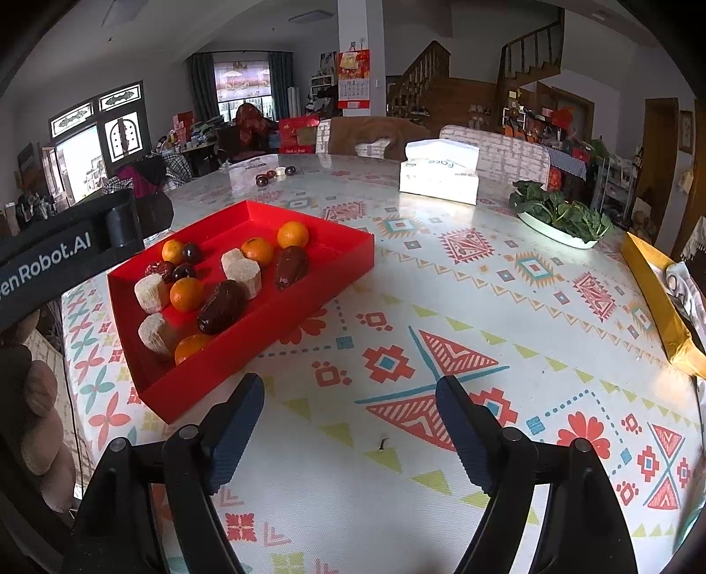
Along the viewing direction, how far away is the round worktop near (x=441, y=309), in centimetres? Format: JSON
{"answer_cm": 22.0}
What distance separates the spot at (x=409, y=266) from the camera, in centimetres? Format: JSON
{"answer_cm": 27.0}
Of the spot at (x=490, y=296) and the spot at (x=215, y=183), which is a longer way from the camera? Format: JSON
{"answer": "spot at (x=215, y=183)"}
Measure the straight-line distance from the spot at (x=302, y=354) to the round worktop near (x=441, y=309). I need it in centimetres. Format: JSON
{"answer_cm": 12.0}
How much more distant from the viewpoint is the spot at (x=435, y=144) than the spot at (x=398, y=417), in centimetres? Format: JSON
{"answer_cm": 24.8}
